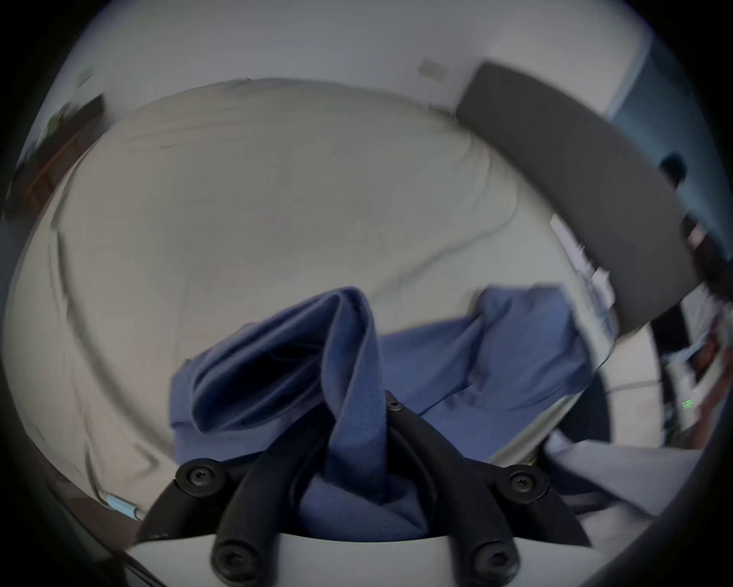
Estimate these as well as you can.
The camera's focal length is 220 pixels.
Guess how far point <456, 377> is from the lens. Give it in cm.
Looks like 18.9cm.

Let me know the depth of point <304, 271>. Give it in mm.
Estimated at 204mm.

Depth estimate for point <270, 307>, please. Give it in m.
Close to 0.179m.

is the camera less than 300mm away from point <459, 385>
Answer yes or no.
yes

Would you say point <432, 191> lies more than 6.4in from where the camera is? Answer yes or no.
yes

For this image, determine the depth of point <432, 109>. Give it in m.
Looks like 0.906m.

